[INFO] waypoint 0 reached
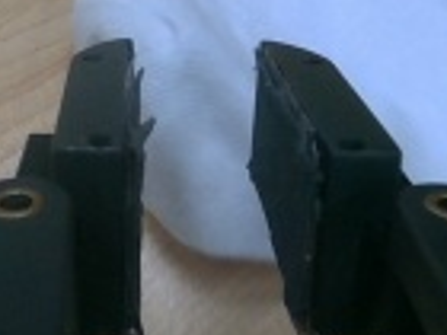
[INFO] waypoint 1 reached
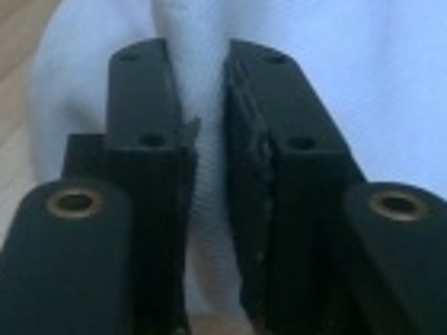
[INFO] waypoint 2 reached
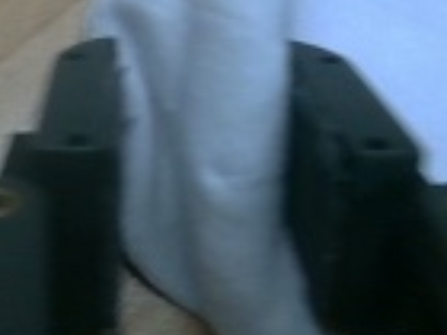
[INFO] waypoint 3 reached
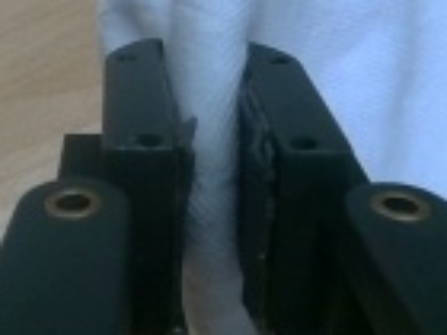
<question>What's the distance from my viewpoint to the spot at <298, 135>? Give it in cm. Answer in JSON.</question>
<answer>{"answer_cm": 8.7}</answer>
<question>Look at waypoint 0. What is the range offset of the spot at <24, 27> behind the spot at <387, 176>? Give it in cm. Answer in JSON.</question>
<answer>{"answer_cm": 7.7}</answer>
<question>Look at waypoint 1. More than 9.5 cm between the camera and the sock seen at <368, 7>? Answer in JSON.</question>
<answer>{"answer": true}</answer>
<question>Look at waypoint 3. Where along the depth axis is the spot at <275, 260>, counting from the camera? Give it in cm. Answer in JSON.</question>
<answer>{"answer_cm": 8.7}</answer>
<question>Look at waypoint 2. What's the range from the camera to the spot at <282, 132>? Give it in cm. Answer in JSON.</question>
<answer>{"answer_cm": 9.5}</answer>
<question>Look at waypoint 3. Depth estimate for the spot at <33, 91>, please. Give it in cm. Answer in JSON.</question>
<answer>{"answer_cm": 18.6}</answer>
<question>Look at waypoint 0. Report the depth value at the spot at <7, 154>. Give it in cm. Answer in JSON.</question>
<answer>{"answer_cm": 14.7}</answer>
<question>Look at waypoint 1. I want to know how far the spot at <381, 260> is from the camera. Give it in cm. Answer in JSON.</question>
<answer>{"answer_cm": 6.9}</answer>
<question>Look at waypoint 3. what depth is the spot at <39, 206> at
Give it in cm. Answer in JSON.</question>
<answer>{"answer_cm": 7.5}</answer>
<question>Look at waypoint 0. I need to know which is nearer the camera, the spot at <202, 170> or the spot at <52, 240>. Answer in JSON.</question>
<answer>{"answer": "spot at <52, 240>"}</answer>
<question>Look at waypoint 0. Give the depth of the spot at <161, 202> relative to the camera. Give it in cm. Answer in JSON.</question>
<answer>{"answer_cm": 13.9}</answer>
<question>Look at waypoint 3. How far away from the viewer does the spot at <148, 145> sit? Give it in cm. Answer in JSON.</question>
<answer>{"answer_cm": 8.4}</answer>
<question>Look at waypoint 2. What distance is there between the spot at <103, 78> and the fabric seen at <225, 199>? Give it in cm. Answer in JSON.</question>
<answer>{"answer_cm": 2.3}</answer>
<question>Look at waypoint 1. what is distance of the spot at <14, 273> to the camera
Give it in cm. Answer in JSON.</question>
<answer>{"answer_cm": 6.4}</answer>
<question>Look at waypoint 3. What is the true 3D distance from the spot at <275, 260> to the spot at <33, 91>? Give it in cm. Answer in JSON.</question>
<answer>{"answer_cm": 11.9}</answer>
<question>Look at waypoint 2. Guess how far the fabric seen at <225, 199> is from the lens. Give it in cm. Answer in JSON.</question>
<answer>{"answer_cm": 9.0}</answer>
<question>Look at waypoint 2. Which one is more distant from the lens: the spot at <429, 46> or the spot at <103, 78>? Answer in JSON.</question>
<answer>{"answer": "spot at <429, 46>"}</answer>
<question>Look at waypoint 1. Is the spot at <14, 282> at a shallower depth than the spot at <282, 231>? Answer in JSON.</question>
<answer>{"answer": true}</answer>
